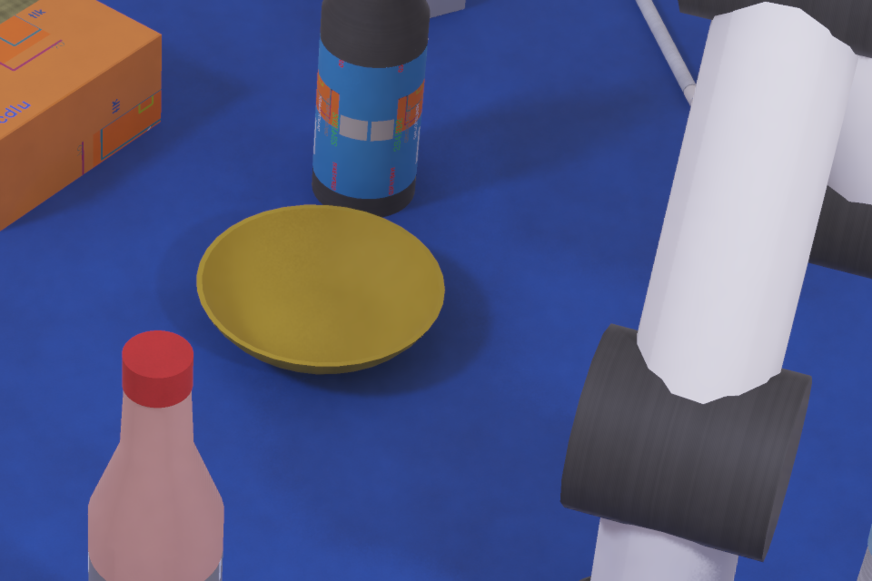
**Judging by depth only, is the bottle at (156, 477) nearer to the viewer than the bowl at (320, 288)? Return a boolean.**
true

**Looking at this photo, what's the depth of the spot at pixel (23, 4)?**
9.6 feet

**Between the spot at pixel (666, 337) and the spot at pixel (353, 36), which is nearer the lens?**
the spot at pixel (666, 337)

**For my depth test, please say which of the spot at pixel (681, 193) and the spot at pixel (347, 203) is the farther object.**
the spot at pixel (347, 203)

**what is distance of the spot at pixel (867, 36) to the camera**
3.9 feet

